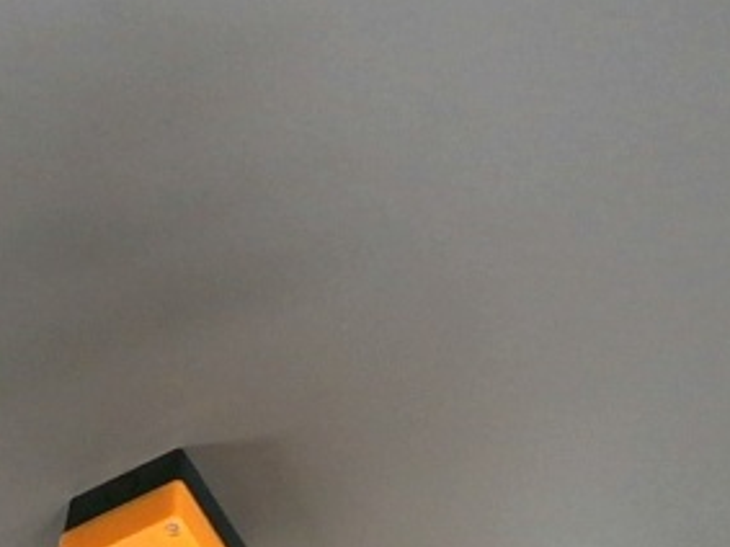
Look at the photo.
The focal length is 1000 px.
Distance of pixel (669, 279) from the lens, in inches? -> It's roughly 21.0 in from the lens.
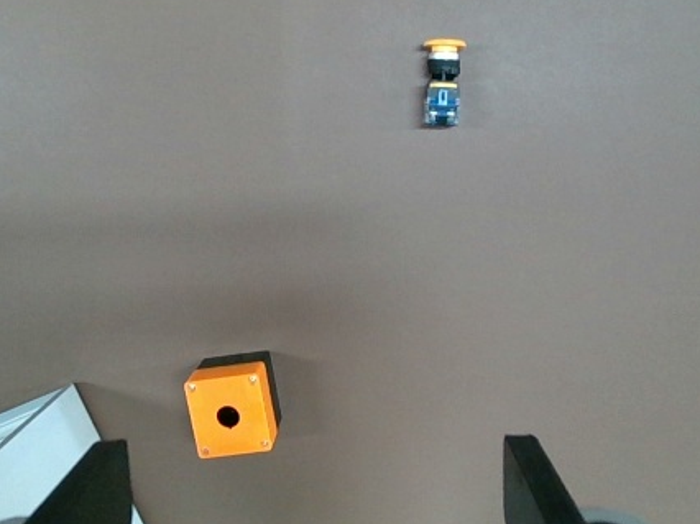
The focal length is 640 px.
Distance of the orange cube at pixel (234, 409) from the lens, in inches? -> It's roughly 24.6 in from the lens.
